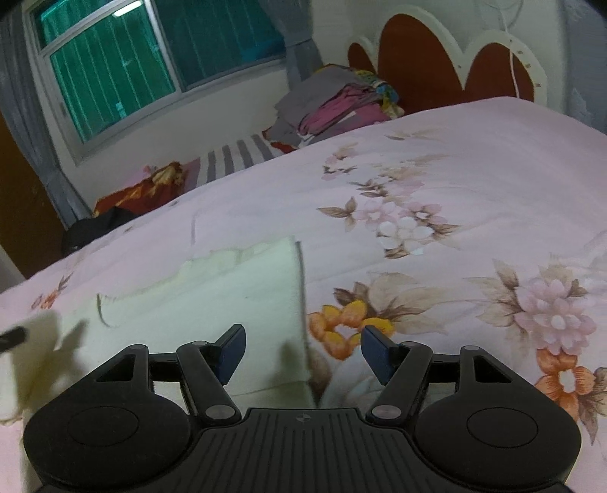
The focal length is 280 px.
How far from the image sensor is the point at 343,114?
113.5 centimetres

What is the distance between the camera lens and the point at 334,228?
0.307m

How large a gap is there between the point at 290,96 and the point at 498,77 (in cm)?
113.7

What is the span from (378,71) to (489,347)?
5.256 feet

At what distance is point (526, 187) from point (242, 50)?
1.859 m

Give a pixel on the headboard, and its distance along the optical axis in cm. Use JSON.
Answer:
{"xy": [417, 57], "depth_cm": 94.1}

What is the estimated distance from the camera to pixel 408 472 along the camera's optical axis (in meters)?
0.038

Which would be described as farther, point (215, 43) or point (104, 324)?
point (215, 43)

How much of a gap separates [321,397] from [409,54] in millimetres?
1415

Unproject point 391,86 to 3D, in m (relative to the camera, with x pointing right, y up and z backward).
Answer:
(0.462, 0.936, -1.219)

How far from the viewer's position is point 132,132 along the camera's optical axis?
145.0 cm

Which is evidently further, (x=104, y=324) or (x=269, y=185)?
(x=269, y=185)

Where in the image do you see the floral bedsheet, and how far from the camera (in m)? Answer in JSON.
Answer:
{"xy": [435, 159], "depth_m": 0.364}

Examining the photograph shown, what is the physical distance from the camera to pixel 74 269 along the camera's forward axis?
1.346 ft

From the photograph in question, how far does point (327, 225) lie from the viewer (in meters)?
0.314

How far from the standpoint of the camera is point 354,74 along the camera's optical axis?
1154mm

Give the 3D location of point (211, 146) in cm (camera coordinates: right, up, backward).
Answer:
(-60.4, 78.1, -167.6)

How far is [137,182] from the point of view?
1.568 metres
